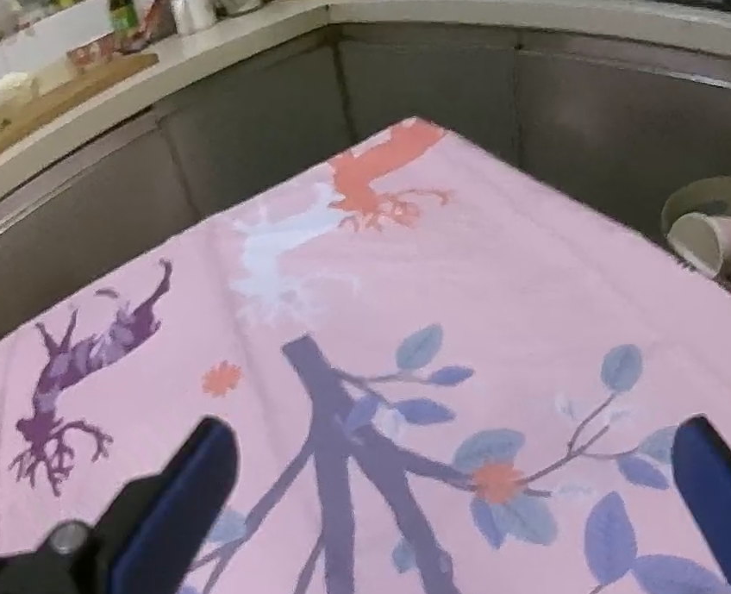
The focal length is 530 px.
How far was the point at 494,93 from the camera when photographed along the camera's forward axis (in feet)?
2.492

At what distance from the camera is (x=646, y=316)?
0.324m

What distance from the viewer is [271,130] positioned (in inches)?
35.29

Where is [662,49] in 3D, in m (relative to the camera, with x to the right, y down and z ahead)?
(0.359, -0.312, 0.535)

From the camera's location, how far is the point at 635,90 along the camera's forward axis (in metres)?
0.596

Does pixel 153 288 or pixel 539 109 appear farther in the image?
pixel 539 109

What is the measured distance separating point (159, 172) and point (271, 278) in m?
0.437

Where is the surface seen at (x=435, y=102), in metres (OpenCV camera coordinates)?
(0.112, -0.328, 0.849)

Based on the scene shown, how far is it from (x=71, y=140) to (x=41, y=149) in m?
0.046

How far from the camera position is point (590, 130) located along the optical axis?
0.680m

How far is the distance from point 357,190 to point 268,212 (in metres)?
0.093

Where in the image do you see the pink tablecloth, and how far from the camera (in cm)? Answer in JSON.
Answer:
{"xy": [489, 307], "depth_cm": 36.7}

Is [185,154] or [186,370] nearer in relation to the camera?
[186,370]

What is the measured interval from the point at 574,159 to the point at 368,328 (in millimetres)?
518

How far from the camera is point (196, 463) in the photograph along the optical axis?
0.329 feet

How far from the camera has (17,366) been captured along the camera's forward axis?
43.9cm

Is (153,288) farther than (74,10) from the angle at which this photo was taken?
No

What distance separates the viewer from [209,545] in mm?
275
